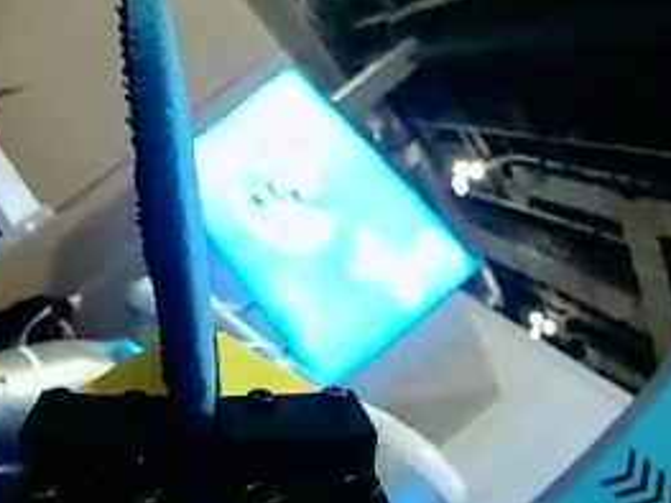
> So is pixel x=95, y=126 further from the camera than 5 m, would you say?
no
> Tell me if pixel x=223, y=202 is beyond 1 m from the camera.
yes
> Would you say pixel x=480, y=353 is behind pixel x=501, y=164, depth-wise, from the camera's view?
no
